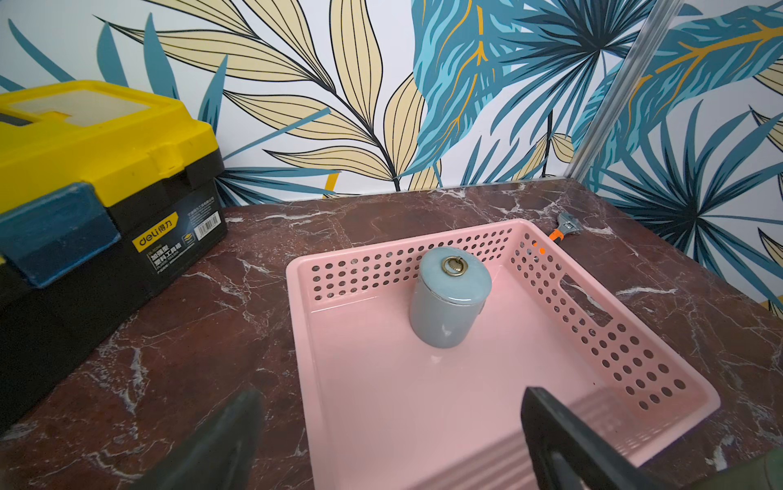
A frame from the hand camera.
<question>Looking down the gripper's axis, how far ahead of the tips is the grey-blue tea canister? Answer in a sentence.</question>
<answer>In the gripper's forward direction, the gap from the tips to the grey-blue tea canister measures 16.5 centimeters.</answer>
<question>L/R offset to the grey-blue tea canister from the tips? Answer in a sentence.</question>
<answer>The left-right offset of the grey-blue tea canister with respect to the end effector is 6.3 centimeters right.</answer>
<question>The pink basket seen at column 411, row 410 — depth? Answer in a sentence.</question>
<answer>The pink basket lies at roughly 27.5 centimeters from the camera.</answer>
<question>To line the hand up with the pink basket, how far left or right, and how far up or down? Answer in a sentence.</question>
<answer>Aiming the tool tip at the pink basket without moving forward requires 2.1 centimeters right and 17.6 centimeters down.</answer>
